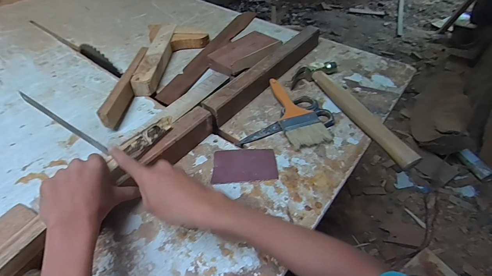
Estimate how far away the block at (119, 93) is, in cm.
56.5
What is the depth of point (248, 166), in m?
0.44
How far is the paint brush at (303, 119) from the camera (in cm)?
51.3
